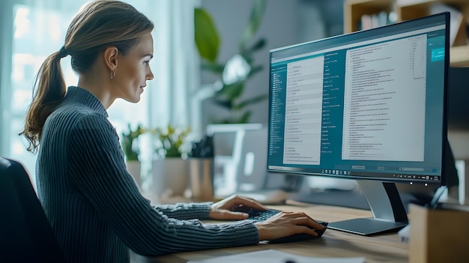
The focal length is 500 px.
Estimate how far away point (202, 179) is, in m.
1.93
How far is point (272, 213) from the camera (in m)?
1.14
